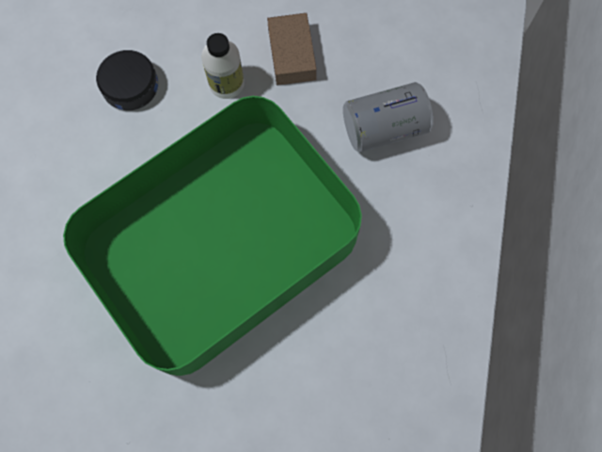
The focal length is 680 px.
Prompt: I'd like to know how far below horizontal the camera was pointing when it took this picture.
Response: 73°

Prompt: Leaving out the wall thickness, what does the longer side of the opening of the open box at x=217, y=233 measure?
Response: 33cm

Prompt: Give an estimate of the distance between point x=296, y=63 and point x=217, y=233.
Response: 27cm

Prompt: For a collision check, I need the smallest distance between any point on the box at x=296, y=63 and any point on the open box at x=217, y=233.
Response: 6cm

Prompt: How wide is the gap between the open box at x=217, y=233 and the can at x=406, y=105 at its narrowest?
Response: 6cm

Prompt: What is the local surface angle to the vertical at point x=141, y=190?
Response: 1°

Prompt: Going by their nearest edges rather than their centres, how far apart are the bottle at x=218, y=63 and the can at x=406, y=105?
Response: 15cm

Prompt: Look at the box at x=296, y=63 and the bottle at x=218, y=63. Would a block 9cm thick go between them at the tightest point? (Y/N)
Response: N

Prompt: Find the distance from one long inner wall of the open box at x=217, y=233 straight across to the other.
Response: 24cm

